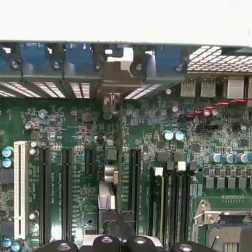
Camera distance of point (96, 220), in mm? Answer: about 237 mm
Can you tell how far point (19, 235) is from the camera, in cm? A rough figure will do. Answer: about 22 cm
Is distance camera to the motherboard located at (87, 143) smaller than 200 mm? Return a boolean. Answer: false
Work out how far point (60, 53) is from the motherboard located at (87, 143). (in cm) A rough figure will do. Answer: about 12 cm
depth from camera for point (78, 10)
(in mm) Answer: about 90 mm
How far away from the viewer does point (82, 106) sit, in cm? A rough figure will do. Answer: about 24 cm
